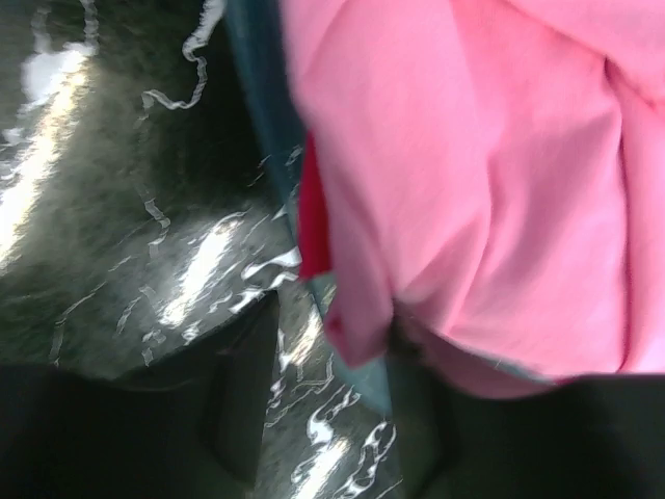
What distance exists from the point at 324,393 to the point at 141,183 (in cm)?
16.3

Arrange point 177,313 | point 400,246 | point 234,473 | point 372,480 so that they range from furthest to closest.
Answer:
point 372,480
point 177,313
point 400,246
point 234,473

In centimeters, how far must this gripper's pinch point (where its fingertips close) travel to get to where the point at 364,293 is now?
3.5

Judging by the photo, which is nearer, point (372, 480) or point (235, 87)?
point (235, 87)

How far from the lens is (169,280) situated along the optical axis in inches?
7.39

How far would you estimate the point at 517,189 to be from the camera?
128 millimetres

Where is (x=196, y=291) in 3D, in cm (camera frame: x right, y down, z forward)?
(-6.6, 1.8, 19.4)

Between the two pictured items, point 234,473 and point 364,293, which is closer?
point 234,473

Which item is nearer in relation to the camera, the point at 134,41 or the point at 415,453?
the point at 415,453

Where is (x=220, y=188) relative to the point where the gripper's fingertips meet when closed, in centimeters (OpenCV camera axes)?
(-4.8, -4.8, 2.9)

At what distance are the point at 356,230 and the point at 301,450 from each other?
0.214 meters

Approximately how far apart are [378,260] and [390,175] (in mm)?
23

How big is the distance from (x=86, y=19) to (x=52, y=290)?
0.108m

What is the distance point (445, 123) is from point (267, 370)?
0.303 feet

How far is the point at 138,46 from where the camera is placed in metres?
0.147

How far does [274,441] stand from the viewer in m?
0.255

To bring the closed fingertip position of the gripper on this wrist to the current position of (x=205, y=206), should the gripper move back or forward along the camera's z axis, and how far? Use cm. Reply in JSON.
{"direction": "forward", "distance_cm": 3.0}

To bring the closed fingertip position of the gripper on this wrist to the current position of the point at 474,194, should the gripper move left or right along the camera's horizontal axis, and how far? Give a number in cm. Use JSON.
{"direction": "right", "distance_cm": 4.3}

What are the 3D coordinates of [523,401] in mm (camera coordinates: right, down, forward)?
(20, 16, 42)

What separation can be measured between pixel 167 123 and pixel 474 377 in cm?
14.6

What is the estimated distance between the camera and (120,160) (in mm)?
160

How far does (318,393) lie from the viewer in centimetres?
25.1

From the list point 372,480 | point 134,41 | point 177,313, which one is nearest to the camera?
point 134,41

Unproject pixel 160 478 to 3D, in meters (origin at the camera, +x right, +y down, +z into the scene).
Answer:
(-0.026, 0.034, 0.060)

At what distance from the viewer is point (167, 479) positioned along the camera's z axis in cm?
6.2

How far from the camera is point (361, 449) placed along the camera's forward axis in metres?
0.289

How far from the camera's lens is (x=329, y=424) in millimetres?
267
